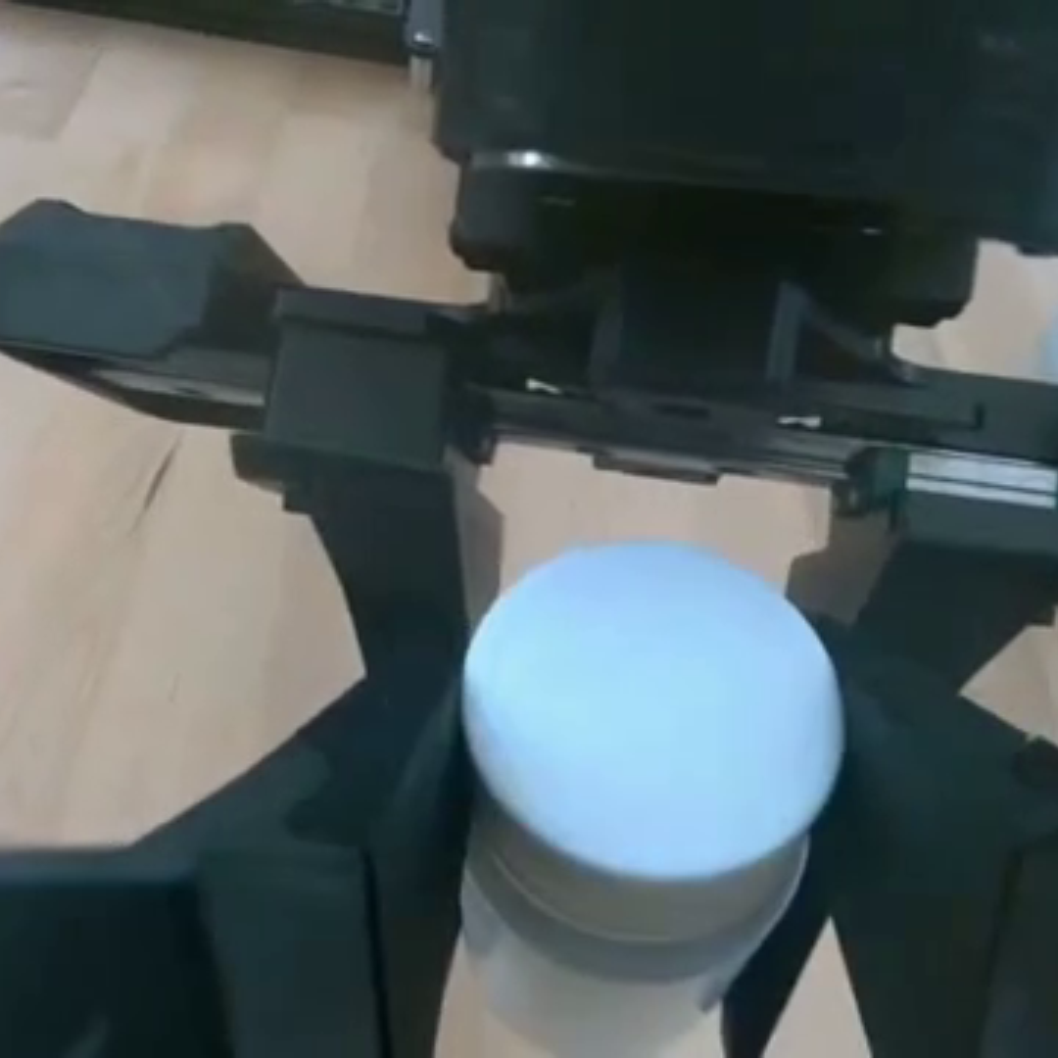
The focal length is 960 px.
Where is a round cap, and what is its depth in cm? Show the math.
Pixel: (650, 674)
Edge pixels: (462, 712), (839, 712)
Size in the image = 839 - 462 = 377 px
Physical size ≈ 3.4 cm
Depth = focal length * physical size / size in the image = 960 * 3.4 / 377 = 8.7 cm
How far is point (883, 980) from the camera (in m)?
0.076
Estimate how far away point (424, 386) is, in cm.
11.6
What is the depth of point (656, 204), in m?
0.114
